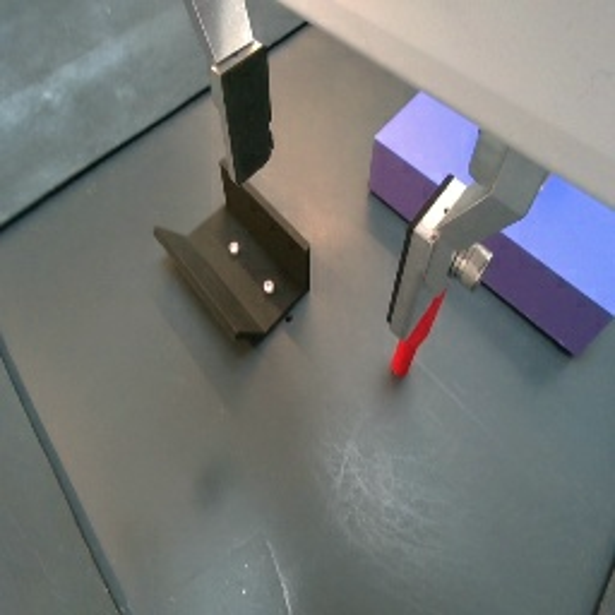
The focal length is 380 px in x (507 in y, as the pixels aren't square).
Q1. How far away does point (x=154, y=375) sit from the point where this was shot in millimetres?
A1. 322 mm

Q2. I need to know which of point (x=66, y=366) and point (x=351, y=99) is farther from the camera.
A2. Point (x=351, y=99)

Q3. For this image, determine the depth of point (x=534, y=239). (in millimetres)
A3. 312 mm

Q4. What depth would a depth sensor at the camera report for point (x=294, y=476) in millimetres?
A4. 285 mm

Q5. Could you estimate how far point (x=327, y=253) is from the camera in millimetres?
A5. 376 mm

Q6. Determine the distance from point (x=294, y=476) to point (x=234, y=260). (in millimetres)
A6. 165 mm

